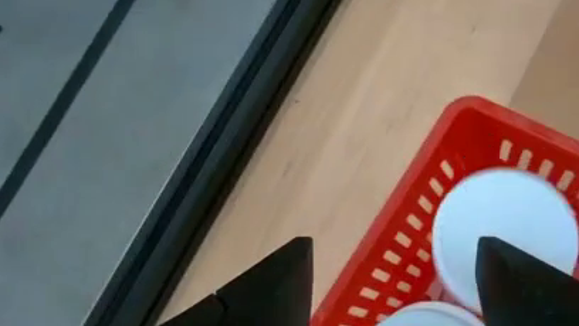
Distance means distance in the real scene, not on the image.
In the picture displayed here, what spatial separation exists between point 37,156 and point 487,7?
64.93 inches

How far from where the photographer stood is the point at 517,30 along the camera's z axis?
0.621 ft

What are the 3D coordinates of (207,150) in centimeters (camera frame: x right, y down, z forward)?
(-3.6, -0.5, 21.4)

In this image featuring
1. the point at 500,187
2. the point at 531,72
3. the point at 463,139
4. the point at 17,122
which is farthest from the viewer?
the point at 17,122

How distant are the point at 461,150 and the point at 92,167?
4.737ft

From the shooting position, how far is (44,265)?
4.596 ft

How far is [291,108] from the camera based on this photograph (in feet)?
0.730

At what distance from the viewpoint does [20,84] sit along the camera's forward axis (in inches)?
67.50

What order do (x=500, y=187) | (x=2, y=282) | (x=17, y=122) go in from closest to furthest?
(x=500, y=187) → (x=2, y=282) → (x=17, y=122)

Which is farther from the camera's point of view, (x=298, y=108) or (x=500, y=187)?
(x=298, y=108)

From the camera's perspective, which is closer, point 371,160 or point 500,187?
point 500,187

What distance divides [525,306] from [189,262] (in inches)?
6.66

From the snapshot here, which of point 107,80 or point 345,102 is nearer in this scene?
point 345,102

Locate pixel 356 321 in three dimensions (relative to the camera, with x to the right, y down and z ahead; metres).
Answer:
(0.020, 0.047, 0.135)

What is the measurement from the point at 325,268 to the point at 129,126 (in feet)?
4.364

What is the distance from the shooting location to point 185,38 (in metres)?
1.434

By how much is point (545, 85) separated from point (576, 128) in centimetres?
2.2

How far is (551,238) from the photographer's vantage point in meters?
0.095

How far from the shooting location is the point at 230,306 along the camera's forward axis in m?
0.071

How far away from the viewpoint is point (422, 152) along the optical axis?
0.426ft

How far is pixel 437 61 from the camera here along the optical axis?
0.200m

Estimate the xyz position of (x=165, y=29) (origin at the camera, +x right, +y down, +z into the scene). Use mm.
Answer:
(-369, -407, 1480)

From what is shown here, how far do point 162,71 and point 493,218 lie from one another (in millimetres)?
1426
